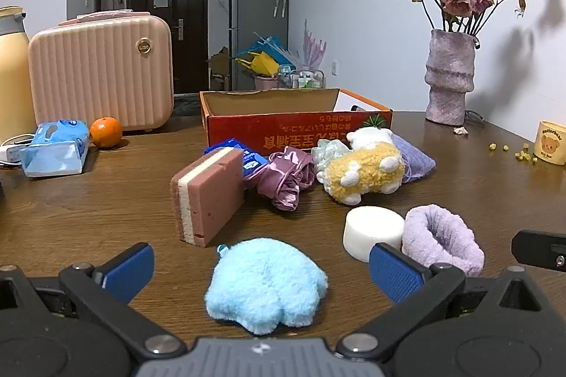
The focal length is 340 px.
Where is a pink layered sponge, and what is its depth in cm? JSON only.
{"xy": [208, 192], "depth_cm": 31.7}
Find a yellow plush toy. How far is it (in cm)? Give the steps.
Position in the image: (373, 167)
Edge pixels: (322, 183), (399, 151)
Span in the image = √((399 − 322)² + (183 − 151)²) = 83 px
Real span ≈ 10.1 cm
Depth = focal length × real span / span in the image = 340 × 10.1 / 83 = 41.4 cm
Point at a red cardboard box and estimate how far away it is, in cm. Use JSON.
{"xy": [268, 120], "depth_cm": 52.9}
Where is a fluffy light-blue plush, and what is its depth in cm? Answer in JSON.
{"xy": [265, 284], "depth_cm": 23.5}
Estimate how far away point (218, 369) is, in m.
0.052
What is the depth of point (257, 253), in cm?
25.6
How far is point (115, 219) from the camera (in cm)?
36.6
